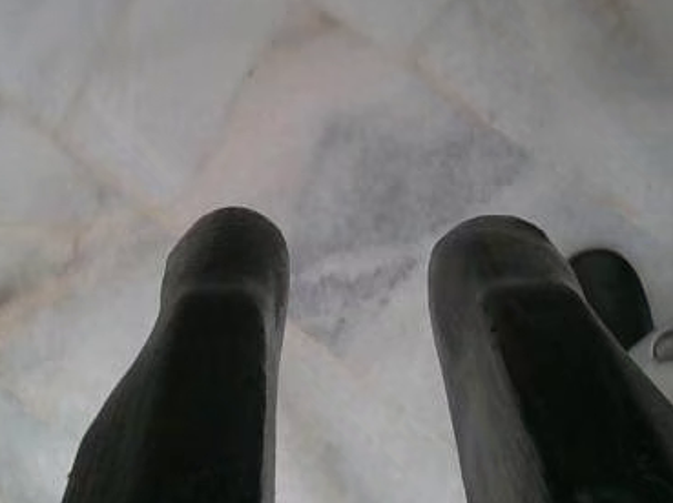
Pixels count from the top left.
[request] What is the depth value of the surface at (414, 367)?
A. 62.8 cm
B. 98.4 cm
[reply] A
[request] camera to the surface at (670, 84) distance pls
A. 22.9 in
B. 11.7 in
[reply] A
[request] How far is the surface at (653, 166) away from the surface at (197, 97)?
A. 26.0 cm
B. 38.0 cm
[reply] B
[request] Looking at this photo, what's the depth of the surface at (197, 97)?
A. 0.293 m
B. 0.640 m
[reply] B
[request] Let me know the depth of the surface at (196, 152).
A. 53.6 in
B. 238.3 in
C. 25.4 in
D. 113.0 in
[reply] C
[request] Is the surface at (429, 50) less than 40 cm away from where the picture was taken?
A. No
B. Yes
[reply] A
